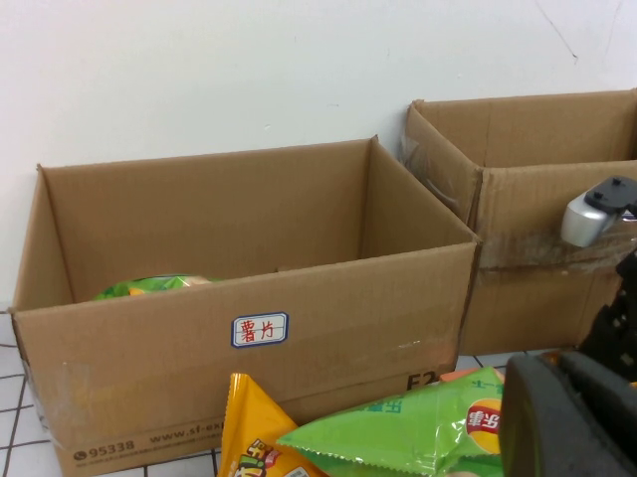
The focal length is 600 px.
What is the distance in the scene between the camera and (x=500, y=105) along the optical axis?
60.9cm

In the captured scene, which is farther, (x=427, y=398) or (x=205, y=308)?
(x=205, y=308)

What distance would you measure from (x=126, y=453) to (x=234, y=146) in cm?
29.2

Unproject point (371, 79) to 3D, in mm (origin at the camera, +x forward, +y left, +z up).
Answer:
(583, -55, 161)

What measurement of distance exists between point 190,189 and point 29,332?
24.0 centimetres

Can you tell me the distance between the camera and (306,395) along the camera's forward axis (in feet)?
1.475

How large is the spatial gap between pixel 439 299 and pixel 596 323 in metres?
0.107

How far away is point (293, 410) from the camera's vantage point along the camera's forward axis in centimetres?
45.4

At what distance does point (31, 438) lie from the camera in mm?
465

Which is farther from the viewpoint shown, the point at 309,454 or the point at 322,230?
the point at 322,230

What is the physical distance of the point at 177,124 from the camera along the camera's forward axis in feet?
1.820

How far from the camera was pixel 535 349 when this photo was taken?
558mm

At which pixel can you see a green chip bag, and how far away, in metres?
(398, 432), 0.318 metres

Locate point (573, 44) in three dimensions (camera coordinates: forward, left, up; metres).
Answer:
(0.624, -0.266, 0.209)

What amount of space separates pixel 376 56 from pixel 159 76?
20.1cm

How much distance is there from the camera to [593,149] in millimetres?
664

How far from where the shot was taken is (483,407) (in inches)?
12.57

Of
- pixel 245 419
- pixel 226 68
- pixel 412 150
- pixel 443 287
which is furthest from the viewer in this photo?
pixel 412 150
